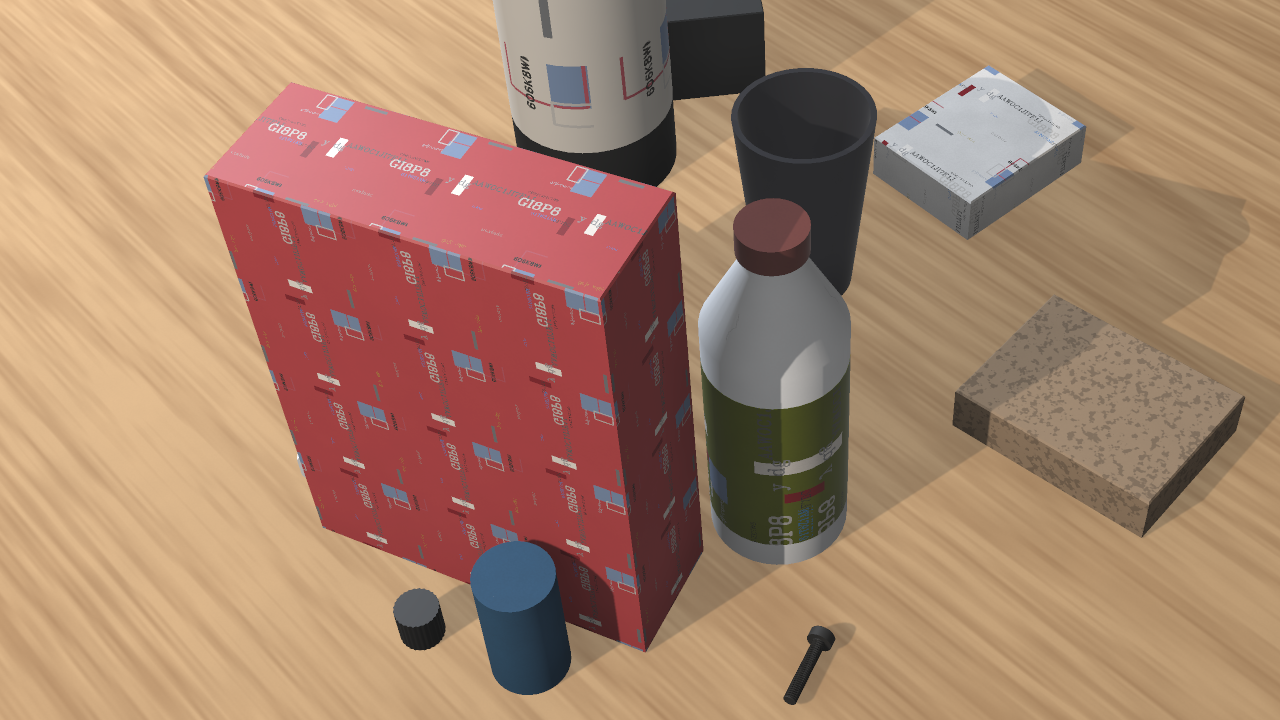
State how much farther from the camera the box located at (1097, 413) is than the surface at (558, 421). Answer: 5.4 inches
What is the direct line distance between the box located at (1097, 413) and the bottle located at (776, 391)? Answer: 7.2 inches
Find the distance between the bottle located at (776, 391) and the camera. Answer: 28.4 inches
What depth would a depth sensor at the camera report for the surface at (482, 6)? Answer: 43.3 inches
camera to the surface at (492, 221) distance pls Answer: 25.5 inches
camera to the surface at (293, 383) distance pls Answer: 29.8 inches
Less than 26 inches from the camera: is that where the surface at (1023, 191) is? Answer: no
